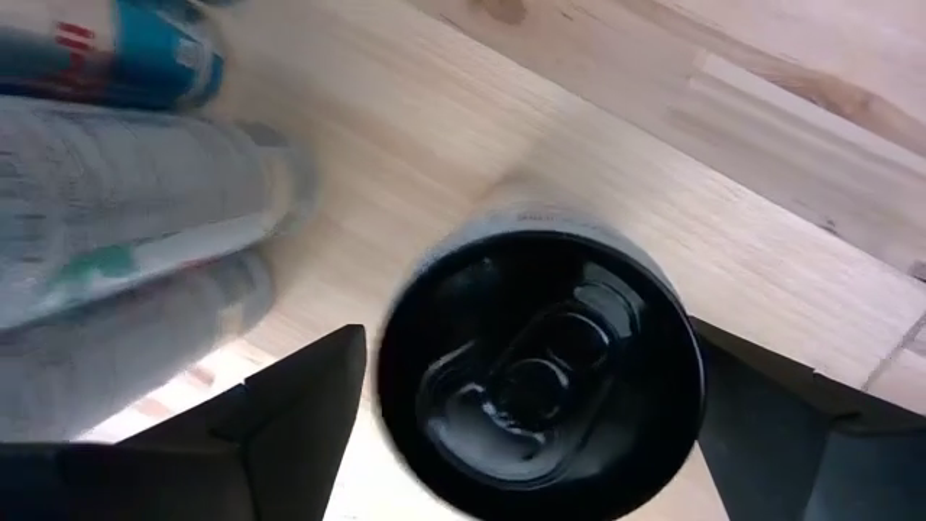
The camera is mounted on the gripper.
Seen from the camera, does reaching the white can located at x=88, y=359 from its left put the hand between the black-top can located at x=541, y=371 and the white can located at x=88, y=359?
No
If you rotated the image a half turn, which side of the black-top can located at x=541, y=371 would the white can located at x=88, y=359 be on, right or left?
Right
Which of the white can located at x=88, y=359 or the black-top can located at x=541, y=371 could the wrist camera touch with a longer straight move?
The white can
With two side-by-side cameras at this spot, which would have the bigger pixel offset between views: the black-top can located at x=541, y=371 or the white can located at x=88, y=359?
The black-top can
